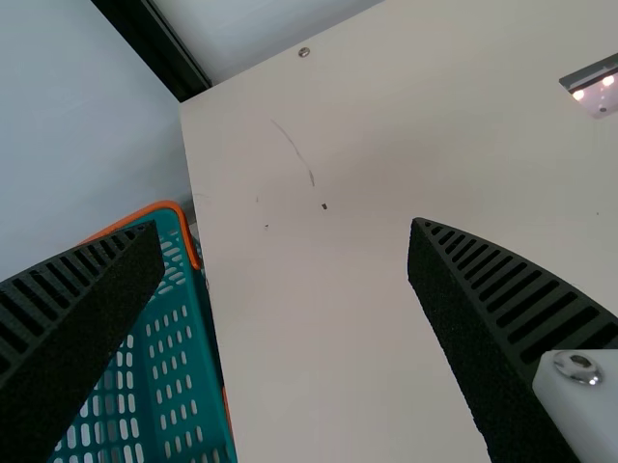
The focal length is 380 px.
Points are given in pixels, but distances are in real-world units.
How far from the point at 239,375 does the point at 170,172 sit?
0.419 metres

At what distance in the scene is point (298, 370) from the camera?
0.295m

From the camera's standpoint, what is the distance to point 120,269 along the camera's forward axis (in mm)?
99

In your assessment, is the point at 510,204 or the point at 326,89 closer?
the point at 510,204

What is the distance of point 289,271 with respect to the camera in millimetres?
331

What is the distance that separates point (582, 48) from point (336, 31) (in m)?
0.246

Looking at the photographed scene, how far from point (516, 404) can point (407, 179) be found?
0.916 ft

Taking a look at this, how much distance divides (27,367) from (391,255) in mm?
269

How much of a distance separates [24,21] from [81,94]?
0.094m

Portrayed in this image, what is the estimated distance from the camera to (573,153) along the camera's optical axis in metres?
0.297

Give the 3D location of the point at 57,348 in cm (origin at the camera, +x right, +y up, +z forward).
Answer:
(-5.1, -2.5, 7.6)

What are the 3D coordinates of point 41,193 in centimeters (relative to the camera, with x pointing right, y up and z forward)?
(-41.4, 5.0, 57.6)

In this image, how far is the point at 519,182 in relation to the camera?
11.83 inches

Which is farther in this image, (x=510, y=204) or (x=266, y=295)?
(x=266, y=295)

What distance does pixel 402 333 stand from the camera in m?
0.283

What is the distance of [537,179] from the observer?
29.7 centimetres

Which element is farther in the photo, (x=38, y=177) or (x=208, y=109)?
(x=38, y=177)

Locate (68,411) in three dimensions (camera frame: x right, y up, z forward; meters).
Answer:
(-0.051, -0.040, 0.079)

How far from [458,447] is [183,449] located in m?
0.421

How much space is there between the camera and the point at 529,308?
0.254ft

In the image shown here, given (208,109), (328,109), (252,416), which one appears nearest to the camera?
(252,416)

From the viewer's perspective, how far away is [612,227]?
0.877 feet

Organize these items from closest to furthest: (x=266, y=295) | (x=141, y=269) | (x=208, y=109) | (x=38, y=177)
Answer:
(x=141, y=269)
(x=266, y=295)
(x=208, y=109)
(x=38, y=177)
